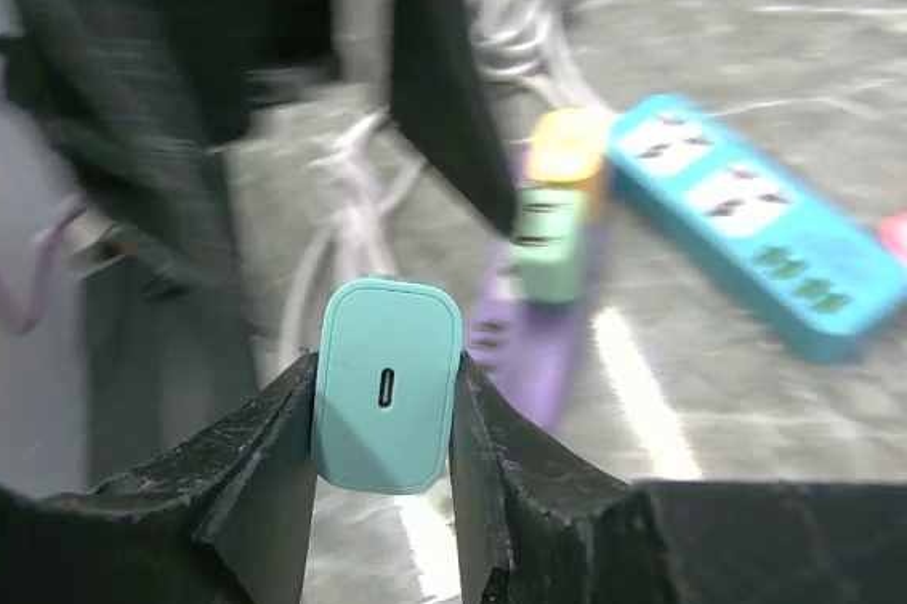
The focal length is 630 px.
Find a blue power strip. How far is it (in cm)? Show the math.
Pixel: (781, 249)
Opposite edges: (629, 112), (874, 329)
Size in the image = √((874 - 629)² + (329 - 112)²) = 327 px
True size ≈ 15.9 cm
Depth = focal length · true size / size in the image = 630 · 15.9 / 327 = 30.6 cm
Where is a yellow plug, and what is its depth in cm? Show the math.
Pixel: (571, 136)
Opposite edges: (527, 158), (605, 166)
Size in the image = √((605 - 527)² + (166 - 158)²) = 78 px
True size ≈ 3.7 cm
Depth = focal length · true size / size in the image = 630 · 3.7 / 78 = 29.9 cm
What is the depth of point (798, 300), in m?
0.270
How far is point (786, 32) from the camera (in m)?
0.376
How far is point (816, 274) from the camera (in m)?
0.273
